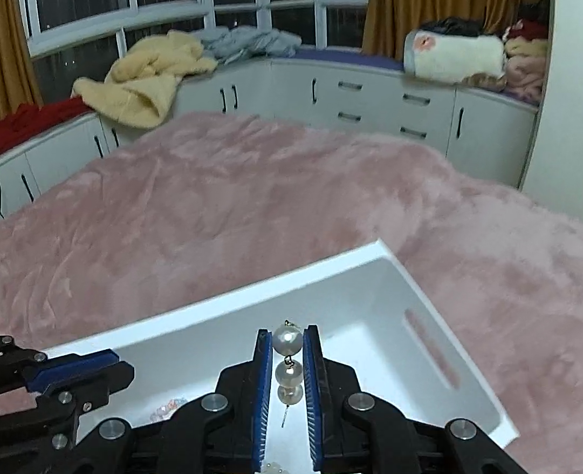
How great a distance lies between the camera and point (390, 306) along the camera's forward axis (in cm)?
26.8

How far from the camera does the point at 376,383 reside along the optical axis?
27.6 cm

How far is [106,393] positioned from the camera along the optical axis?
13.5cm

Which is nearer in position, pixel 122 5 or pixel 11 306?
pixel 11 306

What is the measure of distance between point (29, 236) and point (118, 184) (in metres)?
0.232

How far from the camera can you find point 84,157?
3.757 feet

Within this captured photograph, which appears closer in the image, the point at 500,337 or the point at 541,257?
the point at 500,337

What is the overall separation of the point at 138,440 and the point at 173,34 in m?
1.789

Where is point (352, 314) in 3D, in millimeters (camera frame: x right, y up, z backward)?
(57, -72, -301)

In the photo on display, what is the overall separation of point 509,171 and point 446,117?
36.9 centimetres

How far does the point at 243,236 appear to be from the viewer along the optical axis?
0.401m

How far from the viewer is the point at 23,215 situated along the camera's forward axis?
2.001 ft

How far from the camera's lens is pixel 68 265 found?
0.454m

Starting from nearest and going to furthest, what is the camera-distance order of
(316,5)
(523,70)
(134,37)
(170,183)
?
(170,183) → (523,70) → (134,37) → (316,5)

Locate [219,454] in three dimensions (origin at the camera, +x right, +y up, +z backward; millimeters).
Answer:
(-17, -50, -63)

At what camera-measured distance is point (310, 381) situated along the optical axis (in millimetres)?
91

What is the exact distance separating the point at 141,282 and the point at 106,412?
0.206 metres
